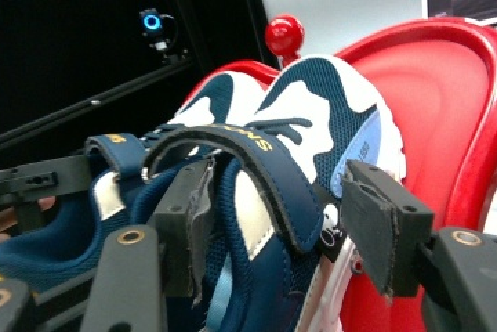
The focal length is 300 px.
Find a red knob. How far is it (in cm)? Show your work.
Position in the image: (285, 33)
Edges: (272, 21), (298, 52)
Apparent size = √((298 − 272)² + (52 − 21)²) = 40 px
True size ≈ 3.1 cm
Depth = focal length × true size / apparent size = 300 × 3.1 / 40 = 23.2 cm
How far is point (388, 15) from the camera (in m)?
1.246
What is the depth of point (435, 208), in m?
0.146
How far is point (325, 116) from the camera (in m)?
0.157
